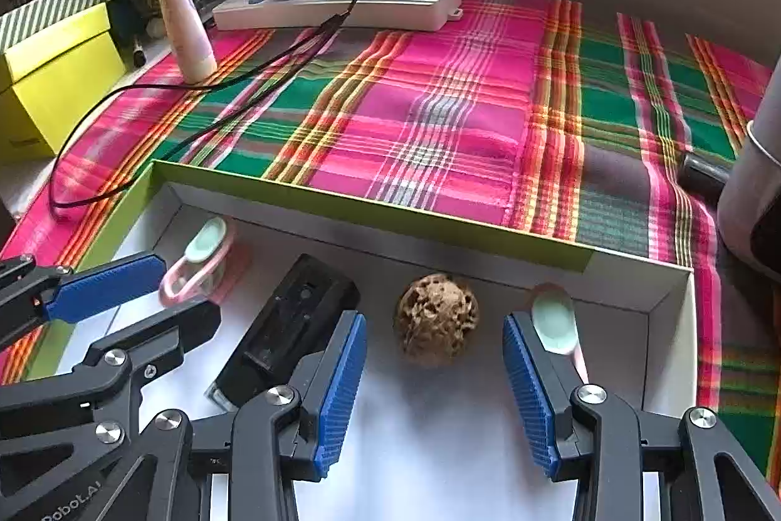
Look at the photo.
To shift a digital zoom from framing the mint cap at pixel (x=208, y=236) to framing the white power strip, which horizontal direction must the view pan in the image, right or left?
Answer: right
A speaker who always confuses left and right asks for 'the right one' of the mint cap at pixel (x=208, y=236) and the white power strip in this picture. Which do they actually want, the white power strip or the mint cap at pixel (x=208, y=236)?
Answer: the mint cap
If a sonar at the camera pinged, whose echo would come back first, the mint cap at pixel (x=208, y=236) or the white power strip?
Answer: the mint cap
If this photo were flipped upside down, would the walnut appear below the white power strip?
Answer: no
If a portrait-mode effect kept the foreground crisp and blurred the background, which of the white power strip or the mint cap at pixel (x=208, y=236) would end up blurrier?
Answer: the white power strip
